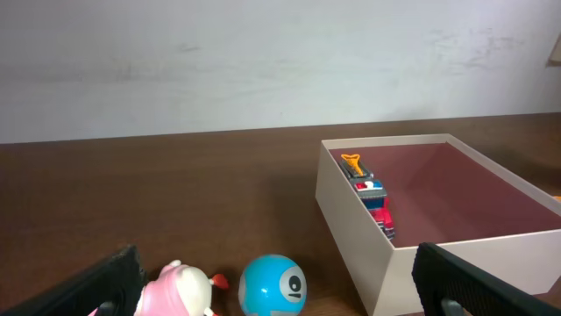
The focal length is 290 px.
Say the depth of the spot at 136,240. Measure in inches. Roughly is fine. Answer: ~13in.
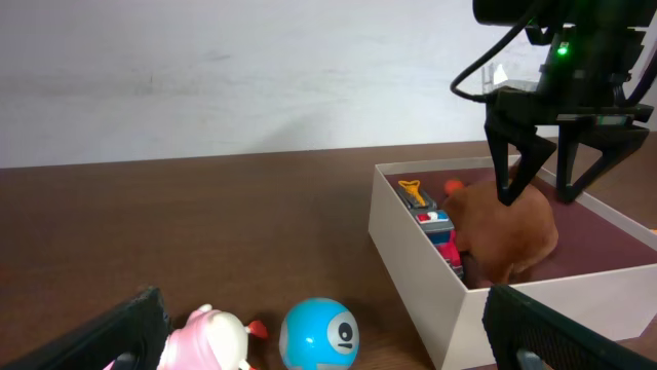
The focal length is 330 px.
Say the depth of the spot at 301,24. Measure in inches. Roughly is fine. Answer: ~21in.
